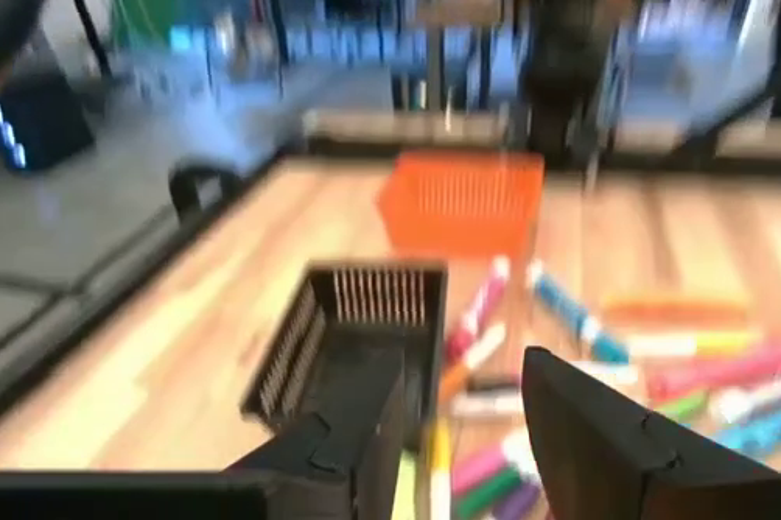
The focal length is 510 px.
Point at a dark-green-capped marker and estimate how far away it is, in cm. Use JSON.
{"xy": [501, 483], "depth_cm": 29.3}
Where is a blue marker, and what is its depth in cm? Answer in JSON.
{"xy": [581, 321], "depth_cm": 38.9}
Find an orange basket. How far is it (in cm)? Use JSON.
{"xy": [459, 200], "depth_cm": 56.4}
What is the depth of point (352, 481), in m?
0.058
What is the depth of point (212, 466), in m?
0.319
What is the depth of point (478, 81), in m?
2.722
